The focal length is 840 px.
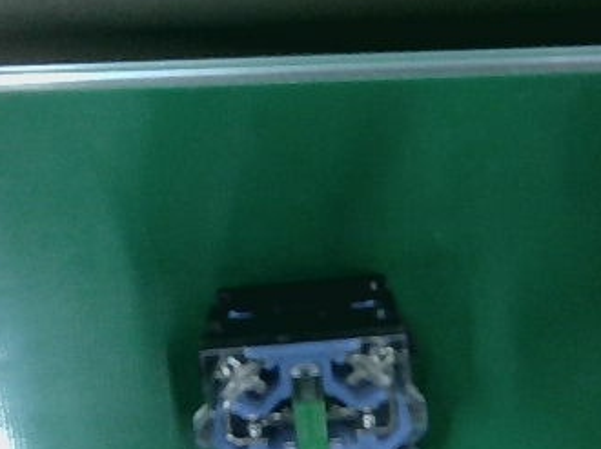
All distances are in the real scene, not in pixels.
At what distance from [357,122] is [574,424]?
7.2cm

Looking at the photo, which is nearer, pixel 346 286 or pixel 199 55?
pixel 346 286

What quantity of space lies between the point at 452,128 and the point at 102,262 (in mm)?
67

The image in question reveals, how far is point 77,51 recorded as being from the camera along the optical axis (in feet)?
0.680

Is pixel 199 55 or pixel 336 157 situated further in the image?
pixel 199 55

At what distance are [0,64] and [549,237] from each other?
138mm

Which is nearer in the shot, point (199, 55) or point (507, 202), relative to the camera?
point (507, 202)

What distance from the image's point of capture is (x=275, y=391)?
0.476 feet

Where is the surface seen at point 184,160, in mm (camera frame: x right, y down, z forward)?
(-20, -11, 148)

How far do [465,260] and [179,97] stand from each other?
0.059 metres

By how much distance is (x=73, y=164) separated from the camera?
0.485 feet

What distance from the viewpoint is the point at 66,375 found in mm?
159

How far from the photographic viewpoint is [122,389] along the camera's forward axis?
0.526ft

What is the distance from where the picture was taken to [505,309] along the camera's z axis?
0.511 feet

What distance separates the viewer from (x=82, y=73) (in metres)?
0.145

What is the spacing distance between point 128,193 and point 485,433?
0.268 ft

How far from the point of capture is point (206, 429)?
0.156 m

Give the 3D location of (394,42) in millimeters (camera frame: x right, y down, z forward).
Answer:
(23, -45, 207)

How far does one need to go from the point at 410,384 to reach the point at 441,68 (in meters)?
0.056

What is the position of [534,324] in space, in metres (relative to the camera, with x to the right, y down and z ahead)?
(0.043, 0.019, 0.157)

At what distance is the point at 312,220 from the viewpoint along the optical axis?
151 millimetres
